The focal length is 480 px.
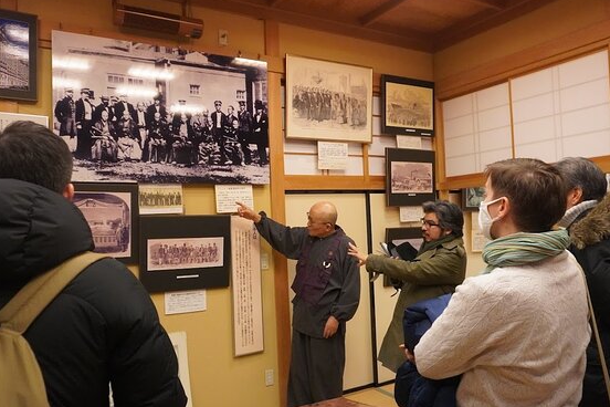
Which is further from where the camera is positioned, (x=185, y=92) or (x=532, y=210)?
(x=185, y=92)

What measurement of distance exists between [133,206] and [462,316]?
2377 millimetres

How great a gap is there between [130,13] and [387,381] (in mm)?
3214

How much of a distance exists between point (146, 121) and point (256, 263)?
3.86 ft

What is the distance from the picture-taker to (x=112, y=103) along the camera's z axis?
295 cm

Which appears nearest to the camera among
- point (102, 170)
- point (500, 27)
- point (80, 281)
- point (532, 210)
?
point (80, 281)

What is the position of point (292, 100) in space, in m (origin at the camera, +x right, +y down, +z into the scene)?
(-0.09, -0.76, 3.53)

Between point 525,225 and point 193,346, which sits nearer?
point 525,225

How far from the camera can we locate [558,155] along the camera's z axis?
3.30 m

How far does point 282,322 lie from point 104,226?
135 cm

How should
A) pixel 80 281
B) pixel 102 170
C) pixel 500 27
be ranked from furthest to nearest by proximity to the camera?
pixel 500 27 → pixel 102 170 → pixel 80 281

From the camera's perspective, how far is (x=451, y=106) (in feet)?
13.7

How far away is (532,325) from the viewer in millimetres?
1045

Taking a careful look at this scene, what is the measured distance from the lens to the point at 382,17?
372 centimetres

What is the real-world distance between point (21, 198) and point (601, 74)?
3356mm

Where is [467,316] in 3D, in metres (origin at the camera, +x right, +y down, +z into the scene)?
(0.36, 0.25, 1.04)

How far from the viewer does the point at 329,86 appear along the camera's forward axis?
12.1 ft

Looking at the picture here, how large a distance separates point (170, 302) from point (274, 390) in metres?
0.98

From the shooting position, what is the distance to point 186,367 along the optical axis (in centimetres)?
301

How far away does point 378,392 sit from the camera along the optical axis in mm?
3674

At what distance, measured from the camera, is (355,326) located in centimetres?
374

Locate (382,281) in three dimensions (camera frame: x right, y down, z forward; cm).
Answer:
(64, 64, 392)

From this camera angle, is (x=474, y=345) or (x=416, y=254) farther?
(x=416, y=254)
